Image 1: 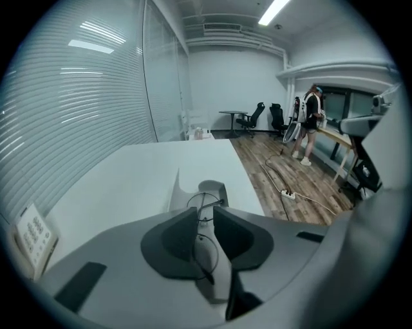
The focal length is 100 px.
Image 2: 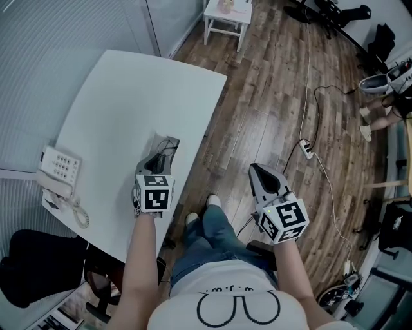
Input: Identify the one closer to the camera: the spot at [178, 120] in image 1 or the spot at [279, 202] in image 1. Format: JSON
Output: {"value": "spot at [279, 202] in image 1"}
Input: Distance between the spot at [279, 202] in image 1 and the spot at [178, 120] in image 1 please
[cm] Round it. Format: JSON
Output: {"value_cm": 179}
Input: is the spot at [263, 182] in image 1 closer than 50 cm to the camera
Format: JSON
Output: {"value": false}
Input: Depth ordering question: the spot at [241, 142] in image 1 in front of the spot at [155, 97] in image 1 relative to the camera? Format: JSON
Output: {"value": false}
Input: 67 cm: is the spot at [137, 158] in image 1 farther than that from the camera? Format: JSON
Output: {"value": false}
